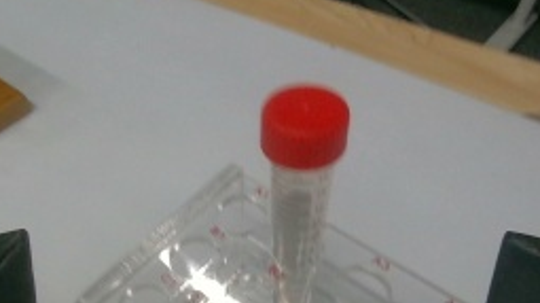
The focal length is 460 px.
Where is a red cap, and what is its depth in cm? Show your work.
Pixel: (303, 111)
Edge pixels: (263, 127), (348, 127)
Span in pixels = 348 - 263 = 85 px
Physical span ~ 1.9 cm
Distance from the camera = focal length * physical span / span in pixels = 460 * 1.9 / 85 = 10.3 cm
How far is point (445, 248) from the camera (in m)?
0.231
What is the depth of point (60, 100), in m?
0.325
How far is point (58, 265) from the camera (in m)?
0.239
